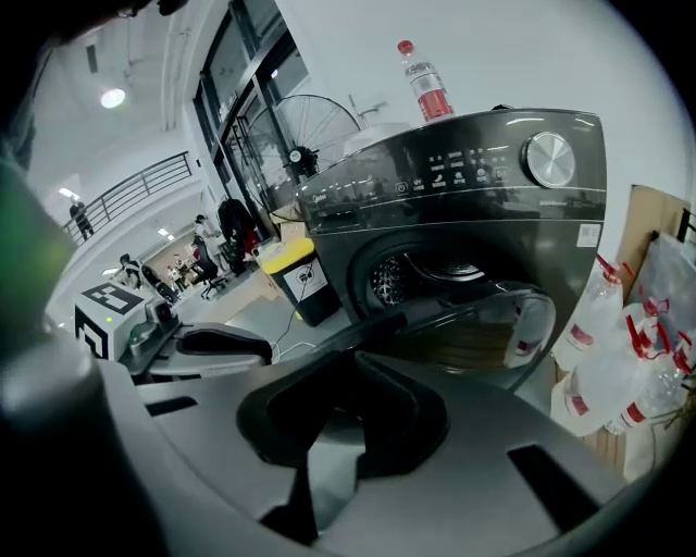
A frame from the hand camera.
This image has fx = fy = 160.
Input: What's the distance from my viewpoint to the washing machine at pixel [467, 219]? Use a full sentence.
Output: The distance from the camera to the washing machine at pixel [467, 219] is 0.6 ft.
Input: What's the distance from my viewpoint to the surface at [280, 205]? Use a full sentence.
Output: The distance from the camera to the surface at [280, 205] is 7.4 ft.
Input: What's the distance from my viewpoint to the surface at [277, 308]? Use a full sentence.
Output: The distance from the camera to the surface at [277, 308] is 5.2 ft.
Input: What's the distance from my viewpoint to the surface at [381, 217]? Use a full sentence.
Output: The distance from the camera to the surface at [381, 217] is 0.9 ft.
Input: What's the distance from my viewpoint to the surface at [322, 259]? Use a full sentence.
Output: The distance from the camera to the surface at [322, 259] is 1.6 ft.
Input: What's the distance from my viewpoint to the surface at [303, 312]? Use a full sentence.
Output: The distance from the camera to the surface at [303, 312] is 3.7 ft.
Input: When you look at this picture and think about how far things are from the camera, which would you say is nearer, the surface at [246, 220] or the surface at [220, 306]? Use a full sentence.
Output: Of the surface at [246, 220] and the surface at [220, 306], the camera is closer to the surface at [220, 306].
